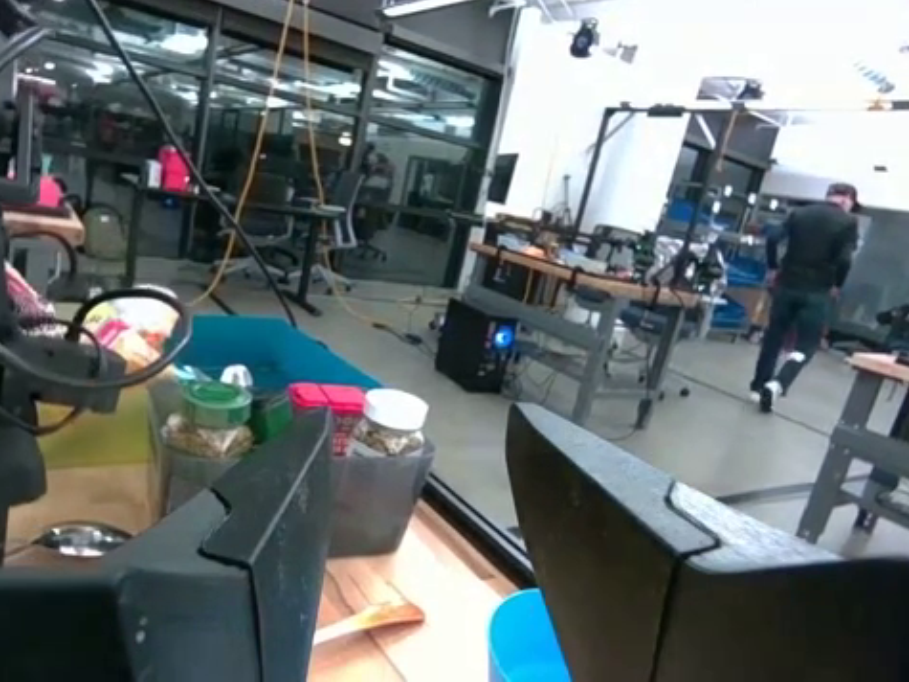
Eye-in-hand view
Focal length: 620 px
Would you agree or disagree with calling it a mistake to say the green-lidded jar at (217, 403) is right of the gripper from the camera's view?
Agree
From the wrist camera's view, on which side of the gripper, left or right, could another object sit while sharing the green-lidded jar's side?
Left
